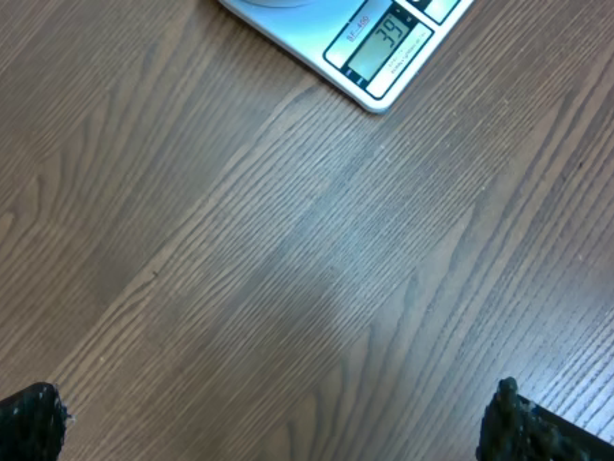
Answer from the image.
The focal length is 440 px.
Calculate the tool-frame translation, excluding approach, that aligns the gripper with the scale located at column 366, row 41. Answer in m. right 0.066 and up 0.065
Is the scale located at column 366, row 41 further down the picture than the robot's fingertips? no
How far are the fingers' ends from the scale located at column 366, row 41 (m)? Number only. 0.307
